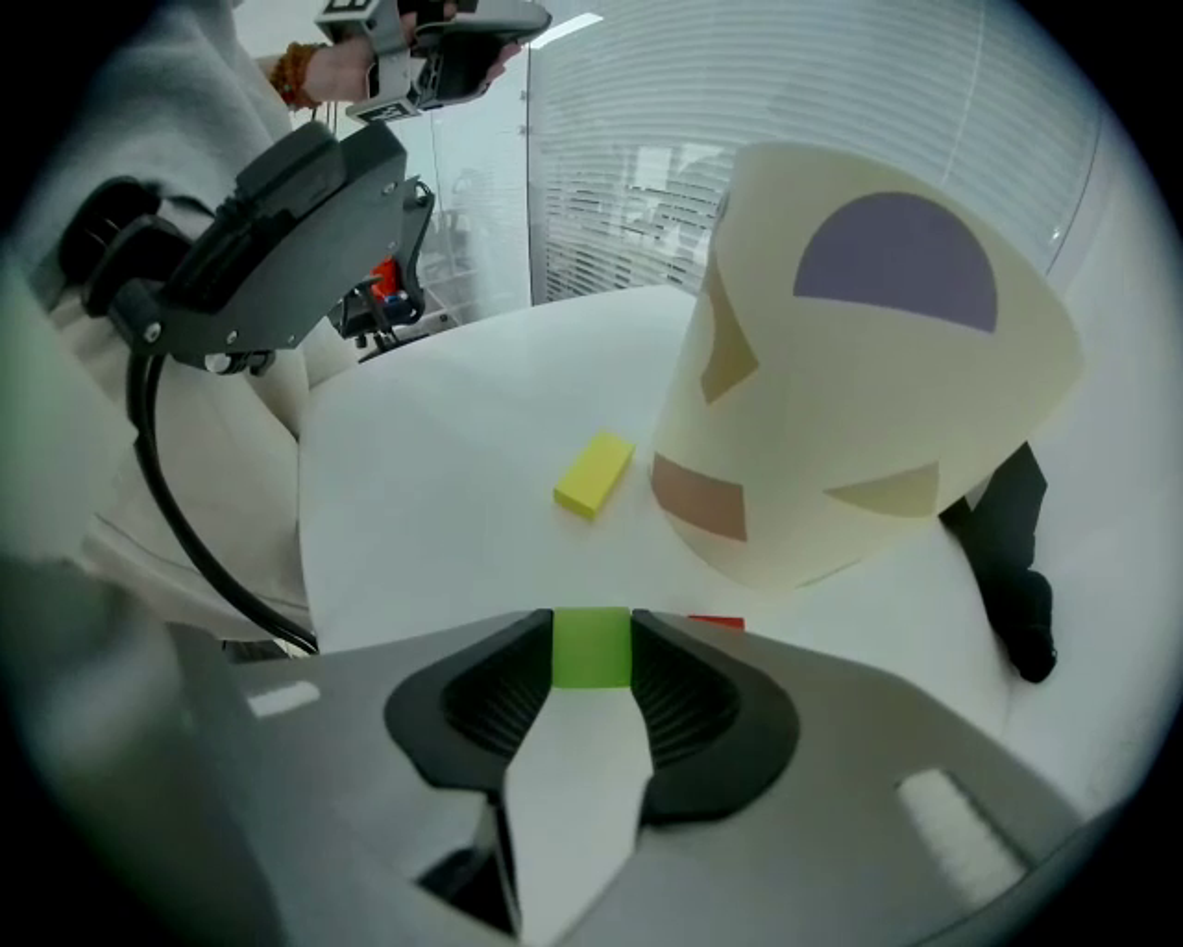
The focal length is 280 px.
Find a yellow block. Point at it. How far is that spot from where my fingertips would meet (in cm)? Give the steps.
Where the fingertips would meet: pixel (575, 605), depth: about 10.7 cm
Yellow block: pixel (596, 474), depth: about 17.5 cm
Ahead = object depth - fingertip depth = 17.5 - 10.7 = 6.8 cm
Right of the fingertips: about 0.9 cm
Down from the fingertips: about -5.2 cm
Distance = sqrt(ahead^2 + right^2 + down^2) = sqrt(6.8^2 + 0.9^2 + (-5.2)^2) = 8.6 cm
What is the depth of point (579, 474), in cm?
17.4
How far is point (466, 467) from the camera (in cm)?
18.8
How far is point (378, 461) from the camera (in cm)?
18.4
